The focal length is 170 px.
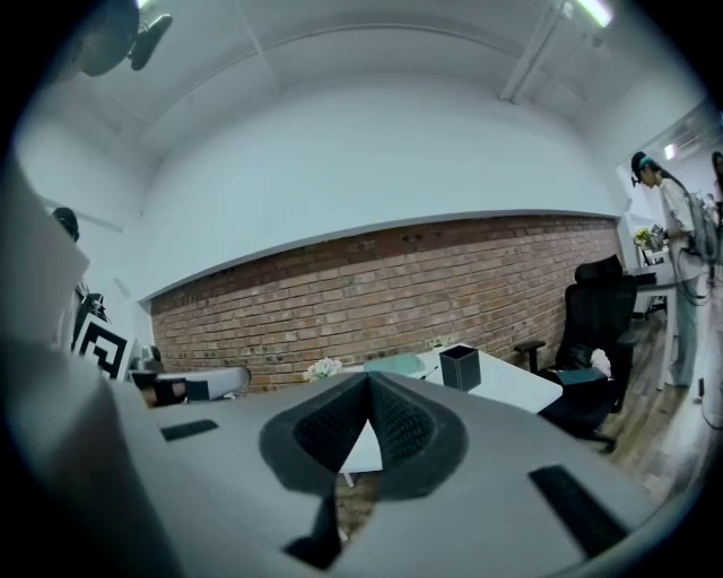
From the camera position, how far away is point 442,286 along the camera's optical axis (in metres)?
0.882

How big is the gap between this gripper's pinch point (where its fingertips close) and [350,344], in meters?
0.796

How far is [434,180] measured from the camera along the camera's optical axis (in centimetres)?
79.5

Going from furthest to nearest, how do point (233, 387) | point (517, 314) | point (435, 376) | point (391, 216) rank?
point (517, 314)
point (391, 216)
point (435, 376)
point (233, 387)

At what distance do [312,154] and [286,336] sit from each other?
1050 mm

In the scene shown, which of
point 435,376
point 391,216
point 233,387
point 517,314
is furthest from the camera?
point 517,314

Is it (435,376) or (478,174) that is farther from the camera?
(478,174)

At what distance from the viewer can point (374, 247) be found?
0.913 metres

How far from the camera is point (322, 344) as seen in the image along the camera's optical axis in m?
0.861

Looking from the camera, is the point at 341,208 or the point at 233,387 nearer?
the point at 233,387

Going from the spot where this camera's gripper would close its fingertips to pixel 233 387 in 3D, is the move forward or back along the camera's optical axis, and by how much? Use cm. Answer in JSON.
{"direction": "forward", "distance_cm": 3.5}

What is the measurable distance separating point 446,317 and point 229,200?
1.413m

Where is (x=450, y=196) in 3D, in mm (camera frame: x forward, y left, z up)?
(785, -430, 476)

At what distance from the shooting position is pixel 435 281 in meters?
0.886

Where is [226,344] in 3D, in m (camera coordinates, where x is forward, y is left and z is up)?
(0.868, 0.899, -0.365)

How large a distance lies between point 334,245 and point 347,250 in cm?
7.6

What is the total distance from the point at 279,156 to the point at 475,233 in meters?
1.264

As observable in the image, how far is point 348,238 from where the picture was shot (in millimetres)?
921

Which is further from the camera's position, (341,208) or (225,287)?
(225,287)

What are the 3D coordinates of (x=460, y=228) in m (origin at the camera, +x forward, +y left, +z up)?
(0.916, -0.549, 0.351)

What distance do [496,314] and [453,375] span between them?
2.163 feet

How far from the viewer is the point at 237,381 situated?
0.488 ft

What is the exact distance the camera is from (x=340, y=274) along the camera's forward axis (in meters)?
0.901

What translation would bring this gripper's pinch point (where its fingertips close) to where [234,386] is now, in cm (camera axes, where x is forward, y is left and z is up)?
(3.6, 14.0, -5.6)

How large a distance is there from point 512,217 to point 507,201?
0.217 metres

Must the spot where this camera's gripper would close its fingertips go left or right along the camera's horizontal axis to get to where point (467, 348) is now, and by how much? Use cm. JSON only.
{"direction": "right", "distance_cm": 31.9}

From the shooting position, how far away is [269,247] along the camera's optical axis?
770mm
